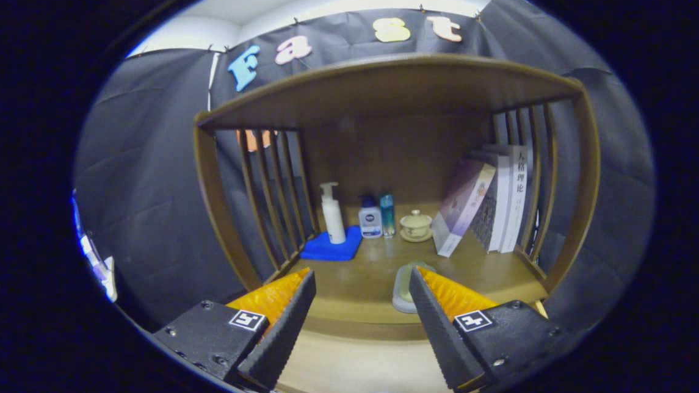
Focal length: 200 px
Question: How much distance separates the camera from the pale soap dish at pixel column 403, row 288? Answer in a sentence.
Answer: The estimated depth of the pale soap dish at pixel column 403, row 288 from the camera is 290 millimeters.

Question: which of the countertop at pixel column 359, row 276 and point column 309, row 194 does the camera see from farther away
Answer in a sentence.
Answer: Between the countertop at pixel column 359, row 276 and point column 309, row 194, the greater distance from the camera belongs to point column 309, row 194.

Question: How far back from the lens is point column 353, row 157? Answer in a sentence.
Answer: The distance between the camera and point column 353, row 157 comes out to 539 millimeters.

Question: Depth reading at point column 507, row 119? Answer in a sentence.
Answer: Point column 507, row 119 sits 314 millimeters from the camera.

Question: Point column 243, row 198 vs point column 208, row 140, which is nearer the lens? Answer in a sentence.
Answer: Between point column 243, row 198 and point column 208, row 140, the lens is nearest to point column 208, row 140.

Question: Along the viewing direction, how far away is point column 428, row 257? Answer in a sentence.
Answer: Point column 428, row 257 is at a depth of 408 millimeters.

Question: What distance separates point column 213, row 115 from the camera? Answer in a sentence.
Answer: The image puts point column 213, row 115 at a depth of 223 millimeters.

